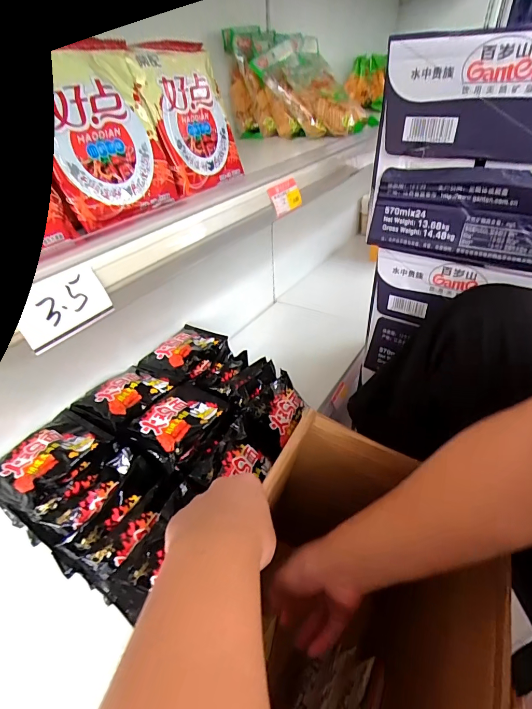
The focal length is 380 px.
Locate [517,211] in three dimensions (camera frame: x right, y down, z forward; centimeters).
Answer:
(28.8, -16.3, 43.1)

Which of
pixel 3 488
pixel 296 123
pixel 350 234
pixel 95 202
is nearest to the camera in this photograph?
pixel 95 202

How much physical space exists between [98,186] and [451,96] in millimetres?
382

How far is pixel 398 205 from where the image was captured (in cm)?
50.1

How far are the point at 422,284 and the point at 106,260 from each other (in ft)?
1.44

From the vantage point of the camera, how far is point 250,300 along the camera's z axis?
3.633 feet

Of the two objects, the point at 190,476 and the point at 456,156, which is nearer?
the point at 456,156

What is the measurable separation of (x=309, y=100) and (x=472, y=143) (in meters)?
0.38

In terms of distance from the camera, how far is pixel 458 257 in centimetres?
50.0

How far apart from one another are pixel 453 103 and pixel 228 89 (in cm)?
48.6

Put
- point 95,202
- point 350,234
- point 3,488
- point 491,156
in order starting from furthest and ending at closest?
point 350,234, point 3,488, point 491,156, point 95,202

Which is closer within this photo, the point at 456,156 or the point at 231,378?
the point at 456,156

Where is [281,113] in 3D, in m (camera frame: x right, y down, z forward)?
(0.030, -0.466, 0.729)

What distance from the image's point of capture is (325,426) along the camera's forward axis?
46.5cm

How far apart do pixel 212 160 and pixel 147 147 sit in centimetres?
9.1

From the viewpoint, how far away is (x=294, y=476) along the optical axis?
1.673 ft

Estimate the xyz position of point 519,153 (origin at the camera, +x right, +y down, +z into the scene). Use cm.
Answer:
(27.1, -21.4, 40.2)

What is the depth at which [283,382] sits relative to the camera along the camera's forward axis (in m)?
0.76

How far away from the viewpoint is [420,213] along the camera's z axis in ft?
1.62

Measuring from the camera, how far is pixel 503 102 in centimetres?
39.4

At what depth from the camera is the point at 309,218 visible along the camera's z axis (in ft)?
4.37

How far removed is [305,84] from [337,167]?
169 millimetres

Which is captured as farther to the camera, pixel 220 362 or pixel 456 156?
pixel 220 362
